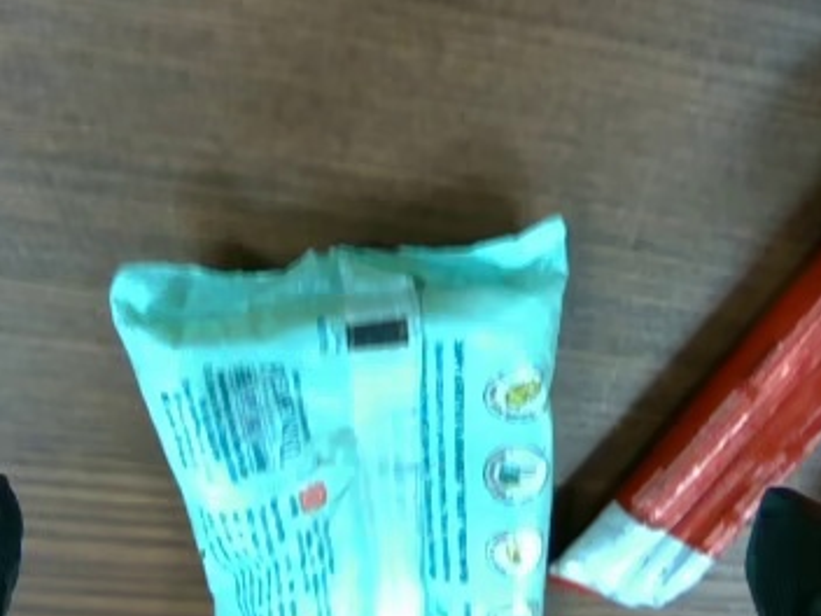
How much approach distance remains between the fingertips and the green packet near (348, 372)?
34 millimetres
